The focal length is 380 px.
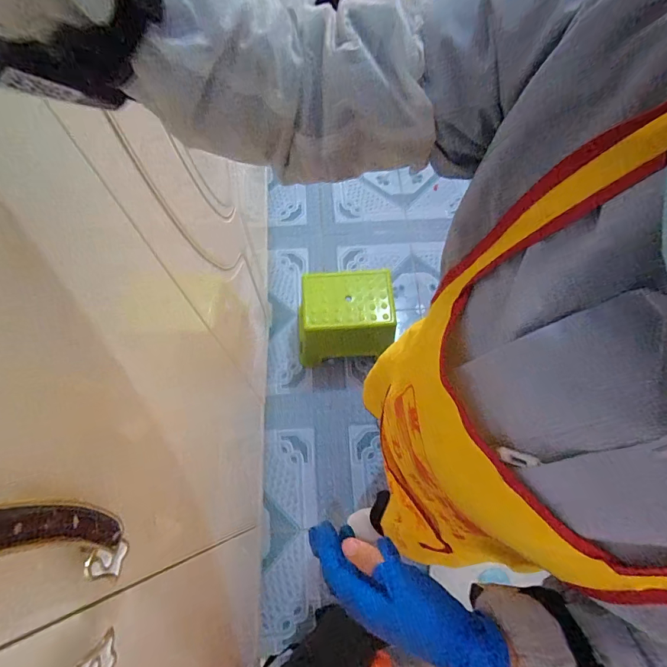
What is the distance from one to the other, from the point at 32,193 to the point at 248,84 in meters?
0.947

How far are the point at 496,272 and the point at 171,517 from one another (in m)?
1.412

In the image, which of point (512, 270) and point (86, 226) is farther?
point (86, 226)

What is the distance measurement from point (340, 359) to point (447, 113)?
137.7cm

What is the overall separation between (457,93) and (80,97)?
0.232 m

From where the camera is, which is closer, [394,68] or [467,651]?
[394,68]

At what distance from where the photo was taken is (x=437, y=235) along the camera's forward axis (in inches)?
73.80

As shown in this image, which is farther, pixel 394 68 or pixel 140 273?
pixel 140 273

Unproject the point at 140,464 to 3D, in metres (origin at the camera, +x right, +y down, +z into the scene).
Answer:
(-0.659, 0.447, 1.291)

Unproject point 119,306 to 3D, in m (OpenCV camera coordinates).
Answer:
(-0.681, -0.085, 1.200)

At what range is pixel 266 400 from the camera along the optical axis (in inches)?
57.91

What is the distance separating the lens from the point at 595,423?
187mm

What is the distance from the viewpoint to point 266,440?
1.453m

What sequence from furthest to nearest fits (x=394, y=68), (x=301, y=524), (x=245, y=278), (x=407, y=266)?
(x=407, y=266)
(x=245, y=278)
(x=301, y=524)
(x=394, y=68)

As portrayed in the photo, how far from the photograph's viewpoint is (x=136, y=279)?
46.98 inches

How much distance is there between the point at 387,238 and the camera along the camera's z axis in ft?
6.094

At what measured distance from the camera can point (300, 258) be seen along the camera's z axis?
1.791 m

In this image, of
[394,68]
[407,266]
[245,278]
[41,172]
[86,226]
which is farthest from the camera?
[407,266]

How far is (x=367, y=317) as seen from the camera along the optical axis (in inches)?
51.26

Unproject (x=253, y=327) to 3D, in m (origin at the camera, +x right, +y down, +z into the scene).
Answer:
(-0.334, -0.026, 1.575)

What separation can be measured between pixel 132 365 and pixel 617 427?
1367 millimetres

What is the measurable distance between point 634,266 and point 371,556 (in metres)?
0.273

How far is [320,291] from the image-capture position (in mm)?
1388
